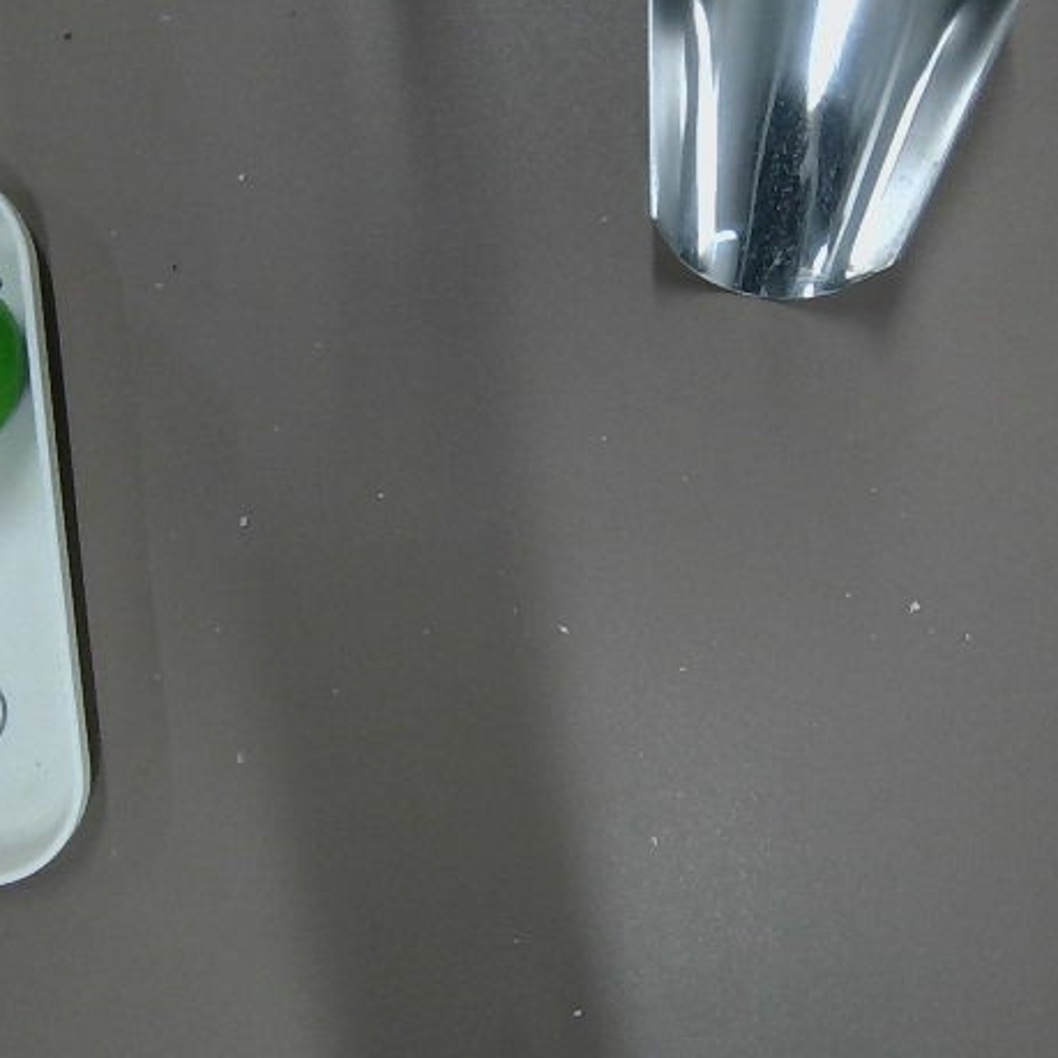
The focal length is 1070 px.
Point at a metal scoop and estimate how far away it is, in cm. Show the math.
Pixel: (830, 116)
Endpoints: (648, 126), (964, 126)
Size in pixels = 964 - 648 = 316 px
Real size: about 8.3 cm
Depth = focal length * real size / size in pixels = 1070 * 8.3 / 316 = 28.1 cm
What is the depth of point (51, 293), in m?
0.328
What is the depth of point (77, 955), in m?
0.344
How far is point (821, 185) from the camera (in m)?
0.288
